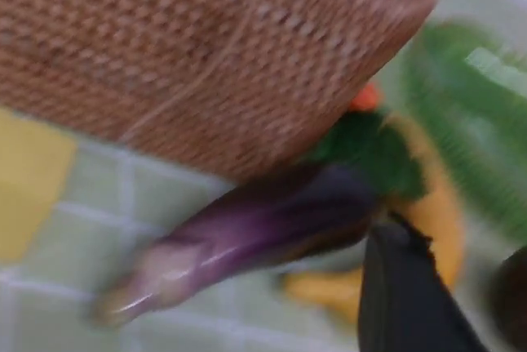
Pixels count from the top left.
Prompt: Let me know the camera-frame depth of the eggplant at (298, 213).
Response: About 0.326 m from the camera.

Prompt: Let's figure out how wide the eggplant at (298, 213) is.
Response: Around 0.033 m across.

